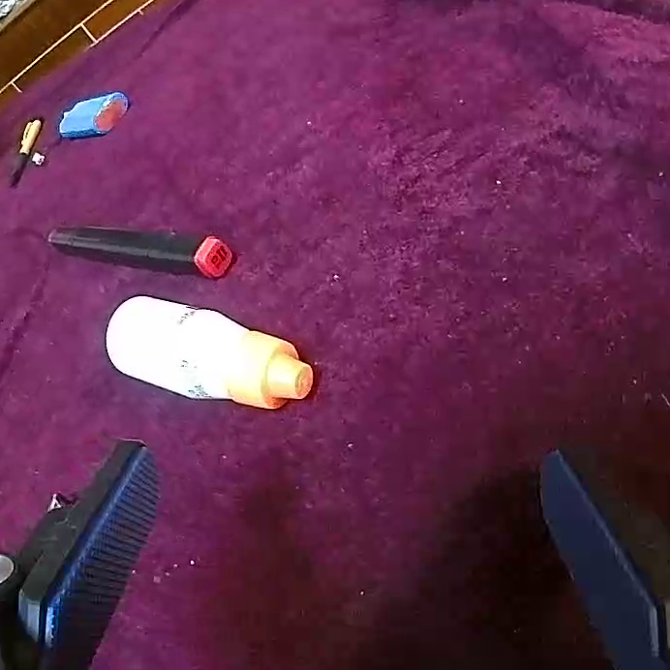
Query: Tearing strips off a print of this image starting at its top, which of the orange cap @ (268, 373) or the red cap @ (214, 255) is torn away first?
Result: The red cap
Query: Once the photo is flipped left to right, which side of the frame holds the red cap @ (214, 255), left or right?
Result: Right
